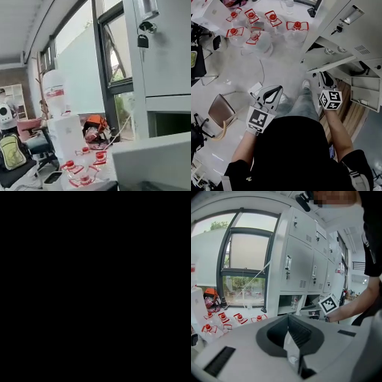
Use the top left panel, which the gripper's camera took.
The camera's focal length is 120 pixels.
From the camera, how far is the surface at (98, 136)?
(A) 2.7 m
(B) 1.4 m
(B)
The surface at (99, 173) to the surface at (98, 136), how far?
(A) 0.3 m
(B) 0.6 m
(B)
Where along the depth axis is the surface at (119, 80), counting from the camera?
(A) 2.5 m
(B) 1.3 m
(B)
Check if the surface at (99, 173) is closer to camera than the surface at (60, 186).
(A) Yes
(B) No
(A)
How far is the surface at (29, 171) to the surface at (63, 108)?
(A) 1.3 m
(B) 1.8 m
(A)
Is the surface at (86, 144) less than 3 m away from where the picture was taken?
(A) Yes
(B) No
(A)
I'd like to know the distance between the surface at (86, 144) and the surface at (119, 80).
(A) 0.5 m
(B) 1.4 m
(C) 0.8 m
(C)
